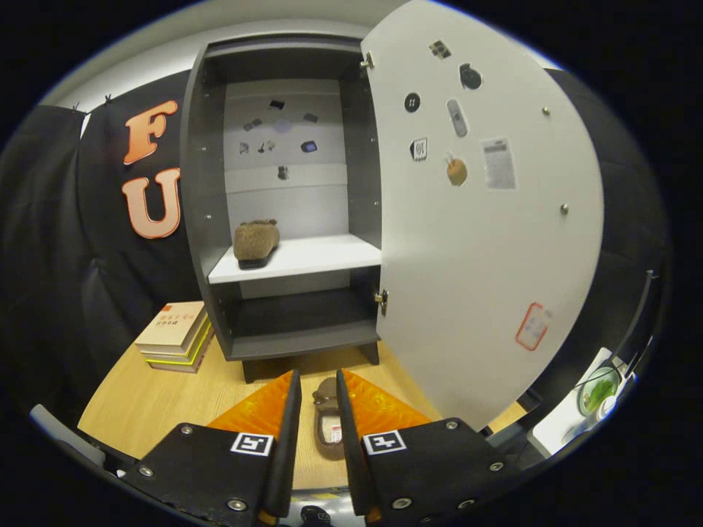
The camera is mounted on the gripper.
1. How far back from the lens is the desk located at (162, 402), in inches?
Roughly 13.0 inches
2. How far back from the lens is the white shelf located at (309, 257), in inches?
Roughly 18.8 inches
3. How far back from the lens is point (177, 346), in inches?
Roughly 17.0 inches
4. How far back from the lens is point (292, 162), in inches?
Roughly 23.7 inches
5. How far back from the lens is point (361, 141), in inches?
Roughly 19.9 inches
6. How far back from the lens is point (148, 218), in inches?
Roughly 25.1 inches
